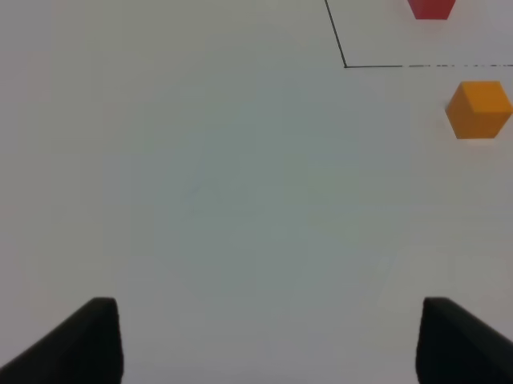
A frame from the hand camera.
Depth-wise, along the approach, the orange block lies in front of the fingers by 0.352 m.
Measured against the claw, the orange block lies right.
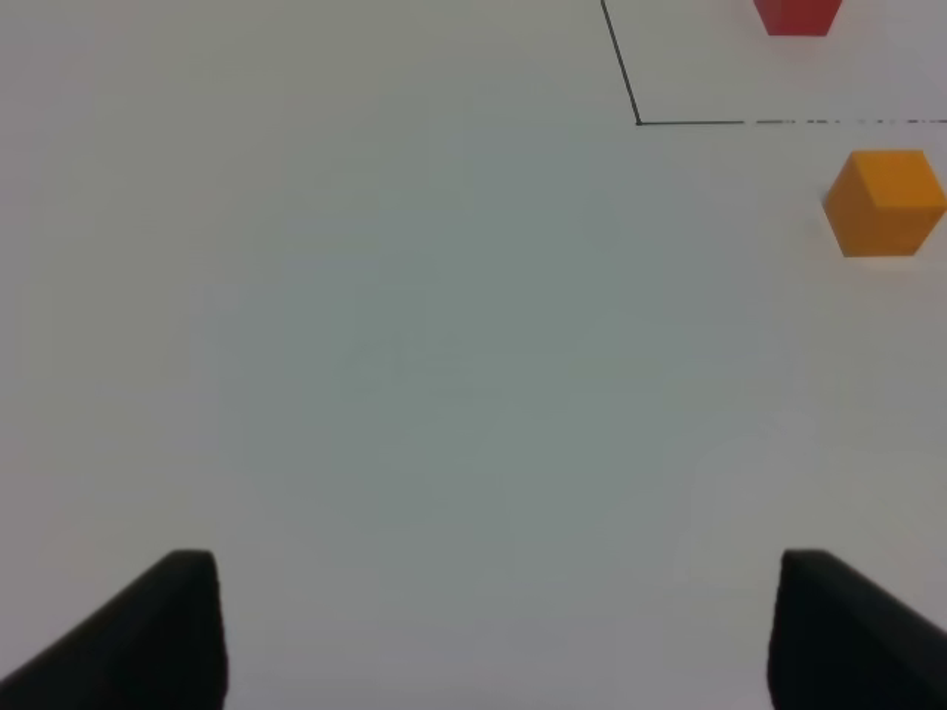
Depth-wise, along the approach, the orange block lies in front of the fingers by 0.352 m.
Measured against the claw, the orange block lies right.
